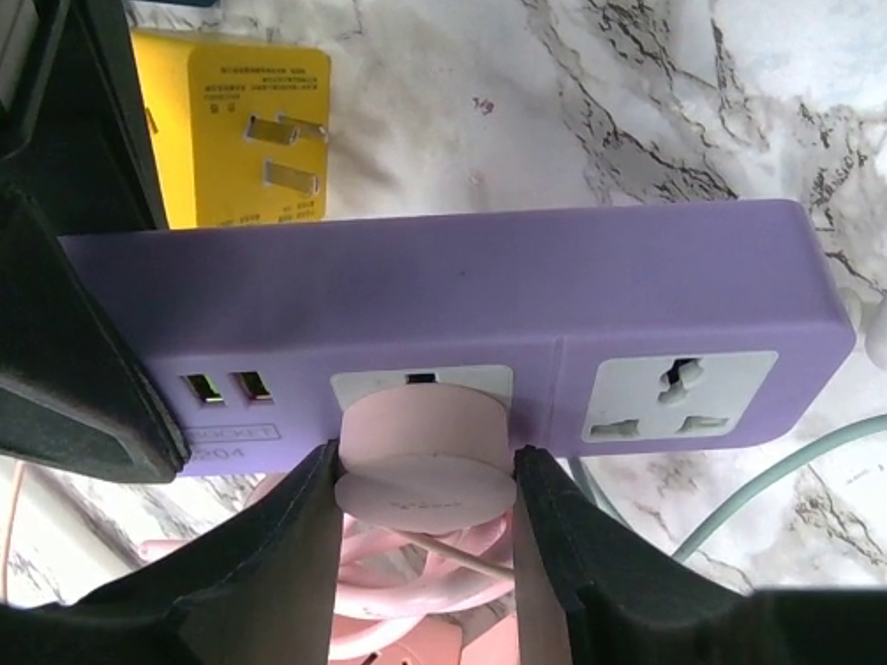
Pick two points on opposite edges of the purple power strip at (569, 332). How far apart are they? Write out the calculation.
True size ≈ 12.1 cm
Opposite edges: (140, 355), (845, 318)
Size in pixels = √((845 - 140)² + (355 - 318)²) = 706 px
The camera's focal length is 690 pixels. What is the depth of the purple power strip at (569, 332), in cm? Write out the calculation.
Depth = focal length × true size / size in pixels = 690 × 12.1 / 706 = 11.8 cm
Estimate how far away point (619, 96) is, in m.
0.19
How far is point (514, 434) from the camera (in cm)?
14.3
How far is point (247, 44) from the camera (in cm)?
20.1
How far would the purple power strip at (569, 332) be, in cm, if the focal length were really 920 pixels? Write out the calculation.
Depth = focal length × true size / size in pixels = 920 × 12.1 / 706 = 15.8 cm
